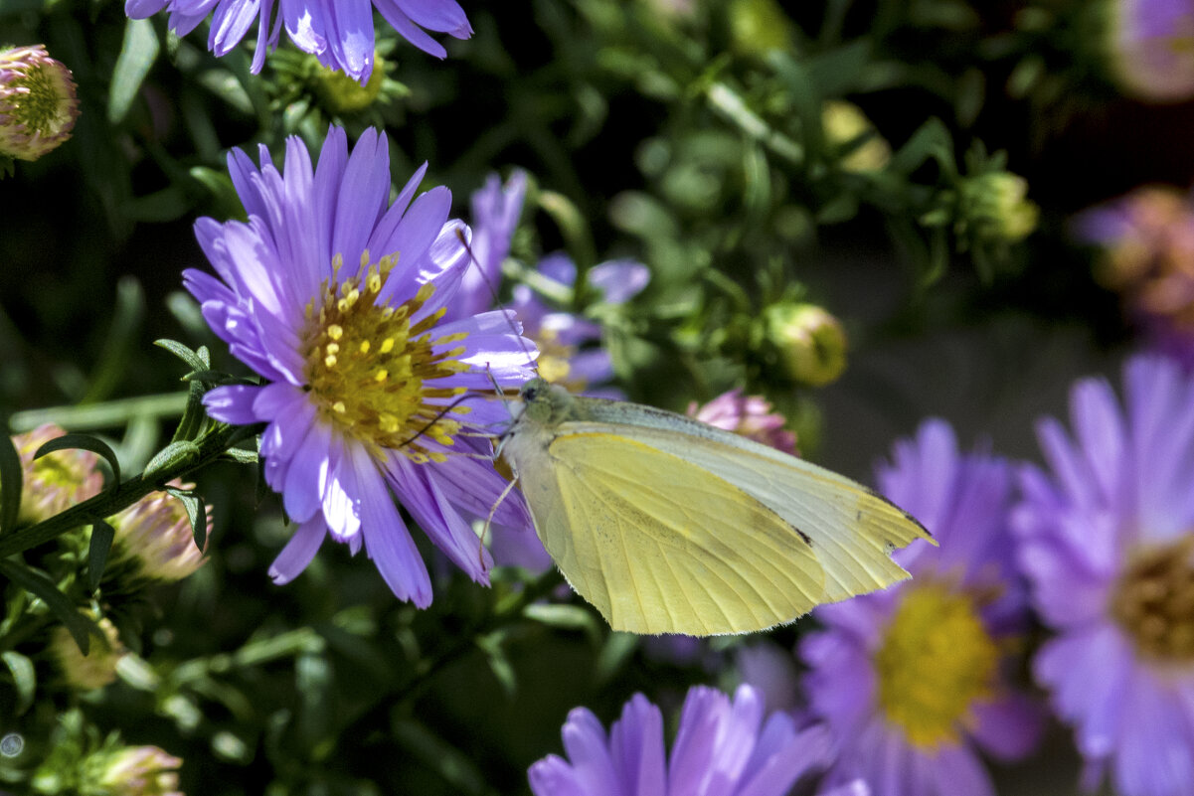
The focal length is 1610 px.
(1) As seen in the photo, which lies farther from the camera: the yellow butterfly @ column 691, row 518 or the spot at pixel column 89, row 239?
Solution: The spot at pixel column 89, row 239.
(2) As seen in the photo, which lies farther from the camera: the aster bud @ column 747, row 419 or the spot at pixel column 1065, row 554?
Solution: The spot at pixel column 1065, row 554.
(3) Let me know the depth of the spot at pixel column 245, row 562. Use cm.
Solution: 12.5 cm.
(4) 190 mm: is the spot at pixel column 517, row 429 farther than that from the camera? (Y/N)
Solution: N.
